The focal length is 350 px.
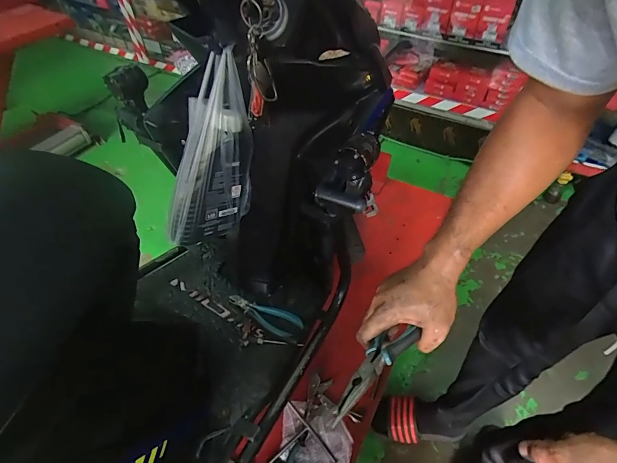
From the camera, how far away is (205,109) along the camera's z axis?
53.0 centimetres

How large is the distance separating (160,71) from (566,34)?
8.107 feet

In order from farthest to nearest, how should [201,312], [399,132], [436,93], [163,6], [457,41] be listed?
[163,6], [399,132], [436,93], [457,41], [201,312]

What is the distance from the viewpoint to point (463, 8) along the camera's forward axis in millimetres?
1326

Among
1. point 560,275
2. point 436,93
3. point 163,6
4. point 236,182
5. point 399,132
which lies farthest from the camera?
point 163,6

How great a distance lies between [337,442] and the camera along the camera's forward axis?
2.628 ft

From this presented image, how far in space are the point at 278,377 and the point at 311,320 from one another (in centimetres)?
13.7

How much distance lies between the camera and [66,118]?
1.914 m

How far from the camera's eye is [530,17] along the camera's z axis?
30.3cm

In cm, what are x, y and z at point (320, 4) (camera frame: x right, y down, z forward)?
(1.6, -28.8, 44.9)

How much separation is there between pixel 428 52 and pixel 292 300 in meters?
2.013

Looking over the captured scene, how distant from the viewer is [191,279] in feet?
2.739

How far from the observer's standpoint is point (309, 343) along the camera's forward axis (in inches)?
28.02

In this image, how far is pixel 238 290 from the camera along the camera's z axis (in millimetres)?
805

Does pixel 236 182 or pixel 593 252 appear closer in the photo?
pixel 593 252

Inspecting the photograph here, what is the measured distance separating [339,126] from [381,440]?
83.9 centimetres

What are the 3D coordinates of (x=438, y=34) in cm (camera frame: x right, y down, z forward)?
(54.0, -81.8, 144.3)

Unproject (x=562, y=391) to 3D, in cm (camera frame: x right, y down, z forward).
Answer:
(74.0, 46.8, 97.6)

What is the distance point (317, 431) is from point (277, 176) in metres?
0.600

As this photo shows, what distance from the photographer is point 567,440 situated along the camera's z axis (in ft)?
1.132

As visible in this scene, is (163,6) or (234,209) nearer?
(234,209)

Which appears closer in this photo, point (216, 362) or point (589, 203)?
point (589, 203)

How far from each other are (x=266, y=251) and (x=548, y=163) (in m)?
0.568
